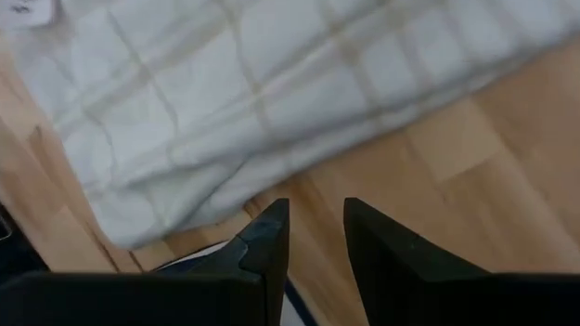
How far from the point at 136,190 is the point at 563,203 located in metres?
0.302

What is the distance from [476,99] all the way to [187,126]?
190mm

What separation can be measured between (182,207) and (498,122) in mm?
226

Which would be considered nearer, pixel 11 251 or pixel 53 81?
pixel 53 81

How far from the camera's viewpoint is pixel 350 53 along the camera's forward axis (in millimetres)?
173

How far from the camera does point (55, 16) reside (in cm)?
24.8

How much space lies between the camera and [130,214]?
0.272 meters

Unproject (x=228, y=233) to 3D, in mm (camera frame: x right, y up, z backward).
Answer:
(-52, -59, -253)

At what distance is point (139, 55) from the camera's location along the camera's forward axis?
22.9 cm

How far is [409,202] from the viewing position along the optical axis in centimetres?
19.5

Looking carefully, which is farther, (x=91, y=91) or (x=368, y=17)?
(x=91, y=91)

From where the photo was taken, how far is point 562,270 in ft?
0.574

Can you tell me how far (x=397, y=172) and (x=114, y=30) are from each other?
0.770ft

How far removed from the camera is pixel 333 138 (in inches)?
7.55

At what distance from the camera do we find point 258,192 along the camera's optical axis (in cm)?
22.6

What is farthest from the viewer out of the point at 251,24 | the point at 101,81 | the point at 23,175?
the point at 23,175

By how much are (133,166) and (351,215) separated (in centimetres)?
22.4

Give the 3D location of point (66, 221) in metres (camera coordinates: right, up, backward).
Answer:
(-0.240, -0.063, -0.320)

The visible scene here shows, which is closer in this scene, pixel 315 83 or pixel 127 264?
pixel 315 83

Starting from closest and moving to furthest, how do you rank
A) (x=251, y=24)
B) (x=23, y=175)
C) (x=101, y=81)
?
(x=251, y=24)
(x=101, y=81)
(x=23, y=175)

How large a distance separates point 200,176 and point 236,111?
62 millimetres

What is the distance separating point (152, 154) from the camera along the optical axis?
24.6cm

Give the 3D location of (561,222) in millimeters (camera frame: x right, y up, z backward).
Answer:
(154, -34, -169)
